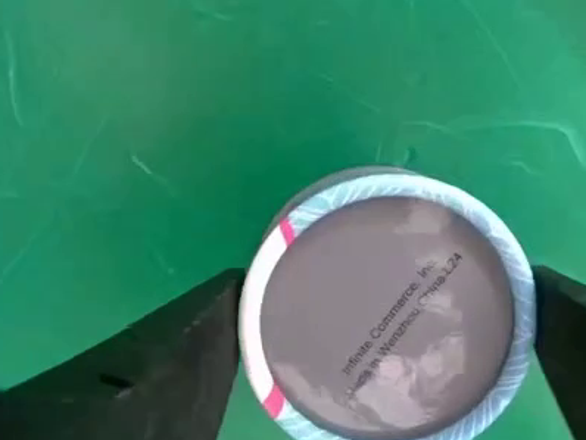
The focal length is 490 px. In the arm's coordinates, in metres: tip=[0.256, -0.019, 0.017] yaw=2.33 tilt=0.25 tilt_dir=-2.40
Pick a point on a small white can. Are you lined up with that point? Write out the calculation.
Small white can: pixel (386, 323)
Spot straight below the gripper: (399, 297)
Error right in the picture ≈ -0.004 m
Error up in the picture ≈ -0.001 m
Picture right, in the arm's axes = (cos(yaw), sin(yaw)) = (cos(2.33), sin(2.33)) = (-0.688, 0.725)
Picture up, in the arm's axes = (-sin(yaw), cos(yaw)) = (-0.725, -0.688)
Move = error right * picture right + error up * picture up = -0.004 * (-0.688, 0.725) + (-0.001) * (-0.725, -0.688) = (0.003, -0.002) m
Goal = tip + move = (0.256, -0.019) + (0.003, -0.002) = (0.259, -0.021) m
Length of the move = sqrt(0.003^2 + (-0.002)^2) = 0.004 m
Lined up (within 0.02 m)? 0.004 < 0.02, so yes
